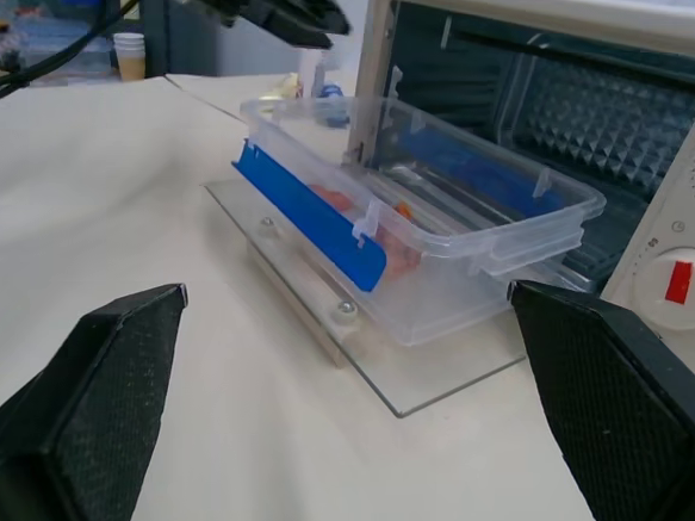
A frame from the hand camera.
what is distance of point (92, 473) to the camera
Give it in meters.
approx. 0.06 meters
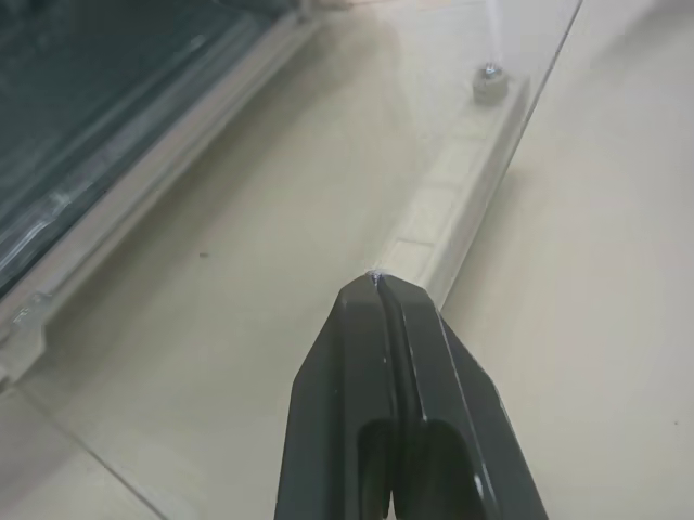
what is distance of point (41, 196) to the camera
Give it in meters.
approx. 0.18 meters
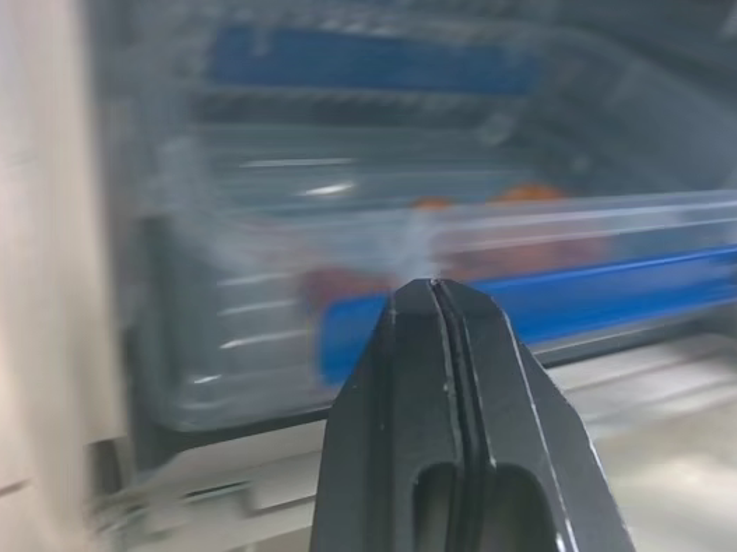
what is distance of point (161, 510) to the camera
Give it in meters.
approx. 0.15 meters
